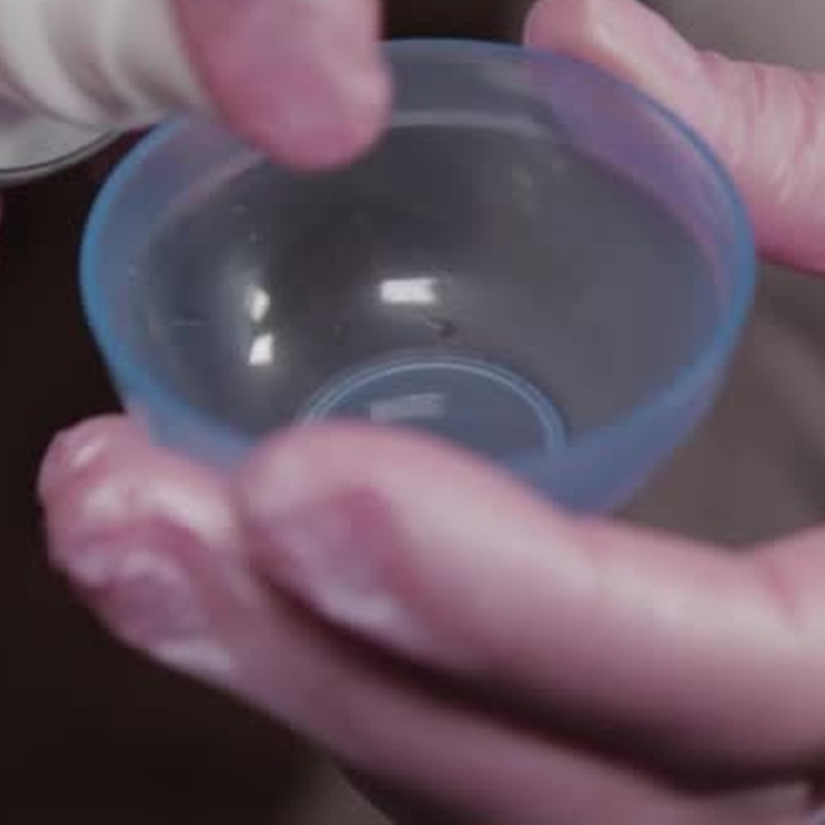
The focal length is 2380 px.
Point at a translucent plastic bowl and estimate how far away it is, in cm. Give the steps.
Location: (435, 278)
Edges: (81, 283), (753, 268)
Apparent span = √((753 − 81)² + (283 − 268)²) = 672 px
Physical span ≈ 8.6 cm
Distance from the camera = focal length × physical span / apparent span = 2380 × 8.6 / 672 = 30.5 cm
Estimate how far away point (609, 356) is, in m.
0.304
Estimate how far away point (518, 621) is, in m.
0.244
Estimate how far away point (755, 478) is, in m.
0.387
